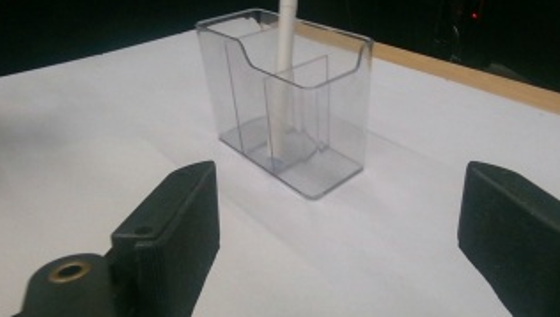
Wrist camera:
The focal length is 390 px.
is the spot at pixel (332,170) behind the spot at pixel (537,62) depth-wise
No.
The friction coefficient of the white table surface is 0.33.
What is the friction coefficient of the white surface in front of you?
The white surface has a friction coefficient of 0.33.
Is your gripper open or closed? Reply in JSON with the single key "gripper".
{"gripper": "open"}
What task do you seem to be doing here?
I seem to be putting a thin white stick into a clear divided container, or taking it out.
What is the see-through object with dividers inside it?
A clear plastic desk organizer
